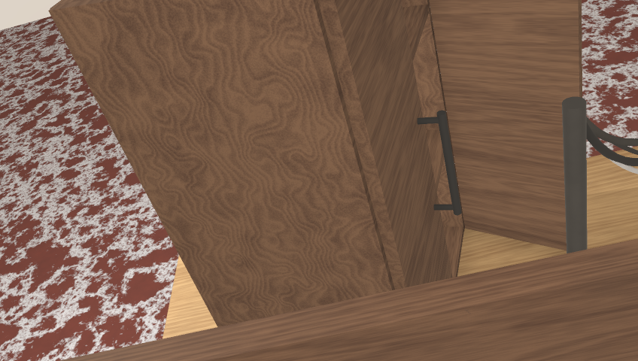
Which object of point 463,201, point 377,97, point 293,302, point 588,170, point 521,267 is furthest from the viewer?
point 588,170

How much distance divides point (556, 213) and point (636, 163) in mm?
210

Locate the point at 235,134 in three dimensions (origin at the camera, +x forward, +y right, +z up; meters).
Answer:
(0.614, -0.081, 0.045)

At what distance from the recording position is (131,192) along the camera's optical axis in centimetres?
280.7

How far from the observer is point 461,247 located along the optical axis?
3.796 feet

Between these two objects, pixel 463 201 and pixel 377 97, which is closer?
pixel 377 97

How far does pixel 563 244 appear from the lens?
3.548ft

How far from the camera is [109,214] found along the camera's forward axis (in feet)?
8.886

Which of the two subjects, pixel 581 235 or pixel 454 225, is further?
pixel 454 225

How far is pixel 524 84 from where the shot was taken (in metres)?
0.926

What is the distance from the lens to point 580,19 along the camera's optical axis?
82.9cm

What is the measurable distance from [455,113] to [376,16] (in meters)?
0.450

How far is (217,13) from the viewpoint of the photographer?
532 millimetres

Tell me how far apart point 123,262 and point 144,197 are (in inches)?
15.96

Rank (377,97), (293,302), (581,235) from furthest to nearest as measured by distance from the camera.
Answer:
(581,235), (293,302), (377,97)

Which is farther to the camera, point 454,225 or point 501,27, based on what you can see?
point 454,225

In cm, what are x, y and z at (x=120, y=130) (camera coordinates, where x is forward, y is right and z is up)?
(65.4, -20.6, 5.2)

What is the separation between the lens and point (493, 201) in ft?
3.637

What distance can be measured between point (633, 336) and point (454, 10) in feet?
2.244

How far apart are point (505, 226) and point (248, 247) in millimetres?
582

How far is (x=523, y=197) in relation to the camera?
1064 millimetres

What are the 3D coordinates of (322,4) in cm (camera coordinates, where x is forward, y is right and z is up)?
(50.9, 0.3, 14.2)

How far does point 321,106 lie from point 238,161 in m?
0.119
